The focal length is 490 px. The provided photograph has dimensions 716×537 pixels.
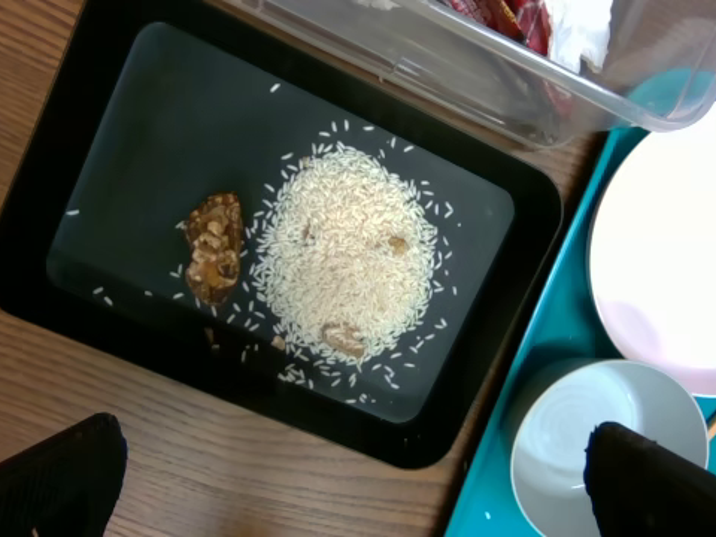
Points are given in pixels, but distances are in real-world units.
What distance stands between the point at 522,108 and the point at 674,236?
5.31 inches

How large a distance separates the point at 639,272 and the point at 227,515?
31.1 cm

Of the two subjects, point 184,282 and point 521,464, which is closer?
point 184,282

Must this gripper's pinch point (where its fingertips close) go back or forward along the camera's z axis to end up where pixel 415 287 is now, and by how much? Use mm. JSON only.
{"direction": "forward", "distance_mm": 206}

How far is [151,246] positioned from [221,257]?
48mm

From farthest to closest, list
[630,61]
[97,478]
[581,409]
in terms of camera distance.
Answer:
[581,409] → [630,61] → [97,478]

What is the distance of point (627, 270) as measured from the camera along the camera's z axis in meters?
0.31

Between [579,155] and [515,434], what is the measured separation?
0.18m

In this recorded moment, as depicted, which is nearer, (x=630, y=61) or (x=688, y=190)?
(x=630, y=61)

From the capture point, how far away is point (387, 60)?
0.924 feet

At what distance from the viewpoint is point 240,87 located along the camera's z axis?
27.9cm

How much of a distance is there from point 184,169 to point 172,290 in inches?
2.83

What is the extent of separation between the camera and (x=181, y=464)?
1.007 ft

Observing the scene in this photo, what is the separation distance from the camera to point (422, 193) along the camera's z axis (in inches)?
11.67

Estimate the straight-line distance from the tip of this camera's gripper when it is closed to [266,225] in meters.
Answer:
0.21

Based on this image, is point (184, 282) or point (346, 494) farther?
point (346, 494)

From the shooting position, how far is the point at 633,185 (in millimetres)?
301

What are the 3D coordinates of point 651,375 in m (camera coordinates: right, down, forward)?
(0.176, 0.064, 0.289)

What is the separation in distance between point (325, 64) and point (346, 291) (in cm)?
13.0

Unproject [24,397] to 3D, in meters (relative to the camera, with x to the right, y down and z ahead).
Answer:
(-0.203, 0.079, 0.292)

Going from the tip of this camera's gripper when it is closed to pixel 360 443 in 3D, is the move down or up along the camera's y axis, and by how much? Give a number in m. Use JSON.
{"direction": "down", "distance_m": 0.075}

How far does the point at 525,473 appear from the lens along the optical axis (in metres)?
0.31

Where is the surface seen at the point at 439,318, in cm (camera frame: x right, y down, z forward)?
(5.1, 3.2, 30.7)

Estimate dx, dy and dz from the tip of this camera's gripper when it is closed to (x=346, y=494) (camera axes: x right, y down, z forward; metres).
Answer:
(-0.007, 0.116, 0.224)

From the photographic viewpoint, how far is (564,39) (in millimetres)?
267

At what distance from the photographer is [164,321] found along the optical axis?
0.29m

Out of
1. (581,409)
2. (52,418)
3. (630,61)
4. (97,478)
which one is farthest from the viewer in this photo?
(581,409)
